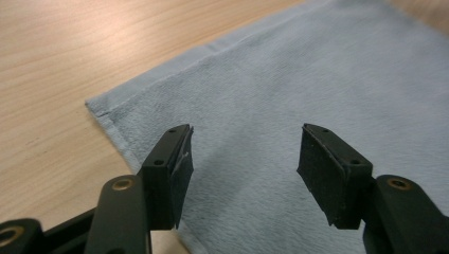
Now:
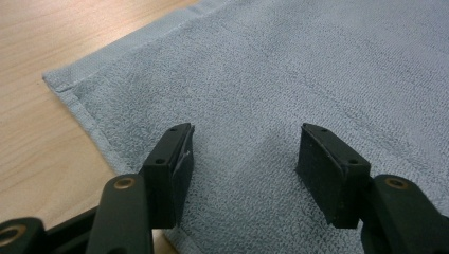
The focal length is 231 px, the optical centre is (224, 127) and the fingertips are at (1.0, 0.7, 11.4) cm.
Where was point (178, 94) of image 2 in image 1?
[196, 124]
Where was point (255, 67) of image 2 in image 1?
[261, 105]
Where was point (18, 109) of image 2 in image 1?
[63, 134]
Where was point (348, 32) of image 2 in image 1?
[340, 77]
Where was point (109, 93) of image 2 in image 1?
[139, 120]
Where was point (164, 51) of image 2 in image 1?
[185, 84]
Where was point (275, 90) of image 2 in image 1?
[277, 126]
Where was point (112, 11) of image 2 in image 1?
[139, 45]
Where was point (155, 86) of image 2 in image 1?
[177, 115]
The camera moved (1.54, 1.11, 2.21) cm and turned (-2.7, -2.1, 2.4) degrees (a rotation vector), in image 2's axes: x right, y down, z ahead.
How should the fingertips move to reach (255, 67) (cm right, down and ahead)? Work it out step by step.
Match in image 1: (261, 105)
Lens distortion: small
Without the rotation = (261, 105) rotated by (2.7, 2.1, -2.4) degrees = (269, 92)
Disparity in y = 92 − 67 = 25 px
Pixels from centre = 92 − 127 = -35 px
Depth = (focal length × move down − pixels from centre × move ahead) / disparity = (231 × 1.11 − (-35) × 2.21) / 25 = (256.41 − (-77.35)) / 25 = 333.76 / 25 = 13.4 cm
Right of the camera = (x − centre x) × depth / focal length = (255 − 224) × 13.4 / 231 = 1.8 cm
Down from the camera = (y − centre y) × depth / focal length = (67 − 127) × 13.4 / 231 = -3.5 cm
Offset = (right, down, depth) − fingertips = (1.8, -3.5, 13.4) − (1.0, 0.7, 11.4) = (0.8, -4.2, 2.0) cm
Would the fingertips close on that exact spot? no
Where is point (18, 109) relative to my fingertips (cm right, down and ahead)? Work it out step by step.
Match in image 1: (63, 134)
Lens distortion: small
Without the rotation = (63, 134) rotated by (2.7, 2.1, -2.4) degrees = (76, 129)
Disparity in x = 76 − 18 = 58 px
Pixels from centre = 76 − 224 = -148 px
Depth = (focal length × move right − pixels from centre × move ahead) / disparity = (231 × 1.54 − (-148) × 2.21) / 58 = (355.74 − (-327.08)) / 58 = 682.82 / 58 = 11.8 cm
Right of the camera ≈ -10.7 cm
Down from the camera ≈ -0.9 cm
Offset = (right, down, depth) − fingertips = (-10.7, -0.9, 11.8) − (1.0, 0.7, 11.4) = (-11.7, -1.6, 0.4) cm
Would the fingertips close on that exact spot? no
